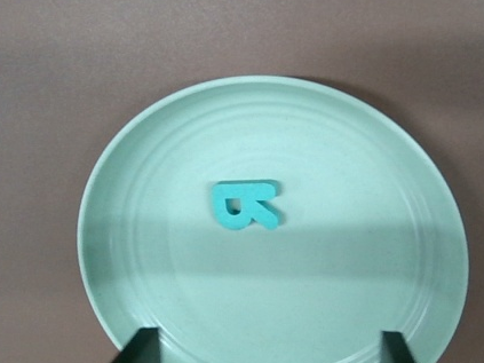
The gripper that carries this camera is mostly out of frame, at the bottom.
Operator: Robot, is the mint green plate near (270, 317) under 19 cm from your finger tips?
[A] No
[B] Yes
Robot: [B] Yes
